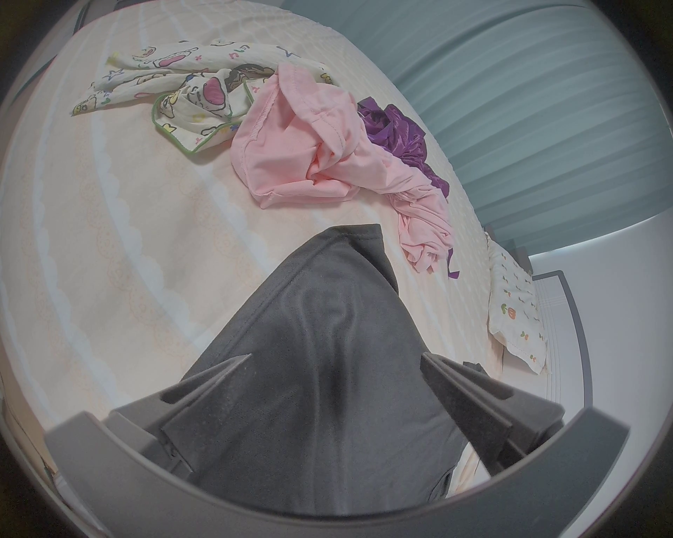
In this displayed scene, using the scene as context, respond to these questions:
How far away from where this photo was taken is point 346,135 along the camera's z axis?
0.136 metres

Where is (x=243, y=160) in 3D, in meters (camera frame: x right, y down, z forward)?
(-0.074, -0.087, 0.124)

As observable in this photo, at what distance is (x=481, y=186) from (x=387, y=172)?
4.470 feet

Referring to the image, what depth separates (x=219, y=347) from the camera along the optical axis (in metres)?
0.106

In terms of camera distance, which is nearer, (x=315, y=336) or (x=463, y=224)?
(x=315, y=336)

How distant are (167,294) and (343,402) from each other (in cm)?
16.9

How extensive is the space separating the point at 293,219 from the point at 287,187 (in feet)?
0.104

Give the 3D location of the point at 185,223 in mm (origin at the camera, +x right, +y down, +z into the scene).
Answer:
(-112, -34, 109)

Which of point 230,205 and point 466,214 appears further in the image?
point 466,214

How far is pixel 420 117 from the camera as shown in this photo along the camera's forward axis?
963 mm

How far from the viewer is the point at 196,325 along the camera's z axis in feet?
0.341

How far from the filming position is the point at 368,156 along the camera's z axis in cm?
15.7

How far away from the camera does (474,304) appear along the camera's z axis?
45.2 cm

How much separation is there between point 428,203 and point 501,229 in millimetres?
1438

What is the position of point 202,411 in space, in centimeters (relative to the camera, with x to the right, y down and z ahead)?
(-5.0, 5.3, 4.7)

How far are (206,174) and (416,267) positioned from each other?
28.5cm

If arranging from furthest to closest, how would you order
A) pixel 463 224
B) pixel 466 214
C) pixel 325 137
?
pixel 466 214 > pixel 463 224 > pixel 325 137

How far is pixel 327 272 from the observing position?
0.171m

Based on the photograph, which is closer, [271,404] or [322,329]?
[271,404]

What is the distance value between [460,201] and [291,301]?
836mm

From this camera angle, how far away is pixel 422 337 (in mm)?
251

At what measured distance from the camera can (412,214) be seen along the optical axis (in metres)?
0.267

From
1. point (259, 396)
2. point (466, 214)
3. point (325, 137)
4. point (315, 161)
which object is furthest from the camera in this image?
point (466, 214)
